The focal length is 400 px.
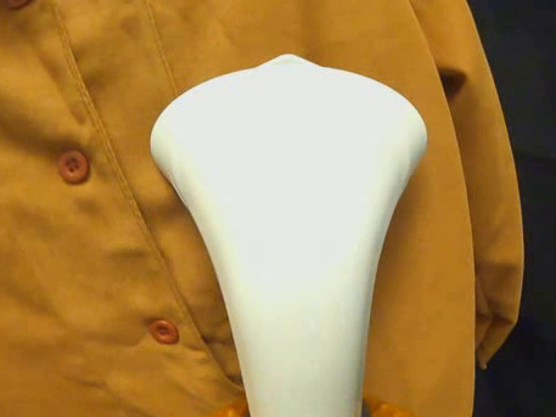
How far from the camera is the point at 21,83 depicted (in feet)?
0.464

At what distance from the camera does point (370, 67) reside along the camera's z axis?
17.7 centimetres

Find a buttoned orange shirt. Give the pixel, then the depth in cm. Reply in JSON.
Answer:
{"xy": [33, 203], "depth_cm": 16.0}

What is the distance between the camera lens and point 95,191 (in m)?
0.164

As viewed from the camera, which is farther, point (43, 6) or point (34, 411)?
point (34, 411)

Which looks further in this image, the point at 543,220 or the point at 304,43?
the point at 543,220

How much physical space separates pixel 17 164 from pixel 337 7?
16.9 cm

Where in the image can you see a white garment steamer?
[295,263]

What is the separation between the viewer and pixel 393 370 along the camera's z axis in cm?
22.3

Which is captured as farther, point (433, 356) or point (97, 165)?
point (433, 356)

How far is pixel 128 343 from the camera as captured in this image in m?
0.186

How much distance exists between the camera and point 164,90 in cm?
16.1

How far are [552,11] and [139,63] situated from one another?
22.55 inches

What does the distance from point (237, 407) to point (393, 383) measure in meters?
0.141

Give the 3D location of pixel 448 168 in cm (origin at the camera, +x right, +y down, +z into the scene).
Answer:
(9.0, -2.6, 19.8)

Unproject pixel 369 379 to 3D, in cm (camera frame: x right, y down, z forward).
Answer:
(5.5, 12.1, 22.0)

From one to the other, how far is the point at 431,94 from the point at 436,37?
0.127 feet

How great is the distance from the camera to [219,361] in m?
0.197

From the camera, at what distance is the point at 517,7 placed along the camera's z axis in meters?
0.450
